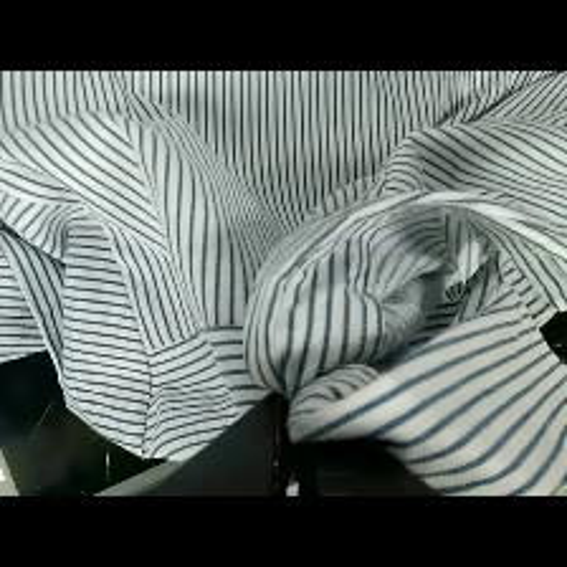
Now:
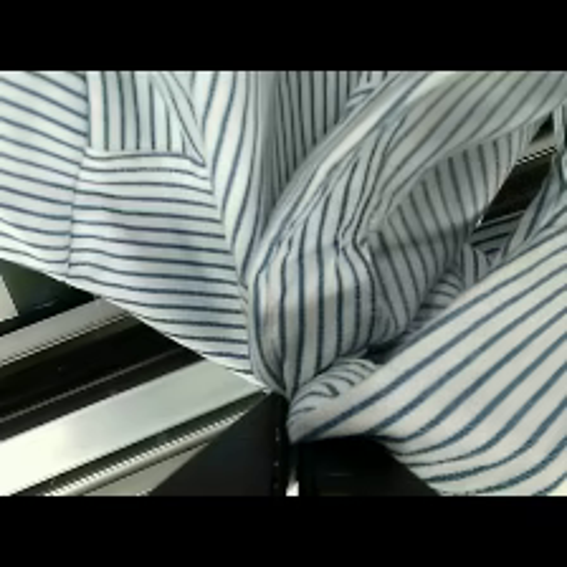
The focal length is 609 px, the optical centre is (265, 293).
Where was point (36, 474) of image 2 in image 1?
out of view
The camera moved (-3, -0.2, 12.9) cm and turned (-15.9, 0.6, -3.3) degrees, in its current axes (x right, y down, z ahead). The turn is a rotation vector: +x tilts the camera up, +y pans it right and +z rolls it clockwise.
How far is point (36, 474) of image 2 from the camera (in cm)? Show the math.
In image 1: out of view, so can't triangulate
Depth by eye: about 26.3 cm
